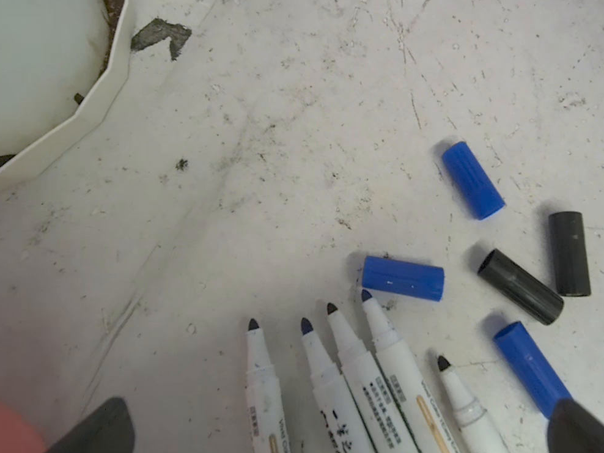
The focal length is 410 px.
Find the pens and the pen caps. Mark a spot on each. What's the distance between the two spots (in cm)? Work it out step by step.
Pens: pixel (377, 419), depth ≈ 15.7 cm
Pen caps: pixel (401, 278), depth ≈ 17.5 cm
Gap in the image plane ≈ 4.8 cm
Depth gap = 17.5 − 15.7 = 1.8 cm
Distance = √(gap in the image plane² + depth gap²) = √(4.8² + 1.8²) = 5.1 cm
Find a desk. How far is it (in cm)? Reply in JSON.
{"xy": [339, 18], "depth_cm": 22.9}
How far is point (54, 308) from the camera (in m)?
0.179
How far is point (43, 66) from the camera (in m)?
0.173
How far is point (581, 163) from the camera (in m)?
0.205
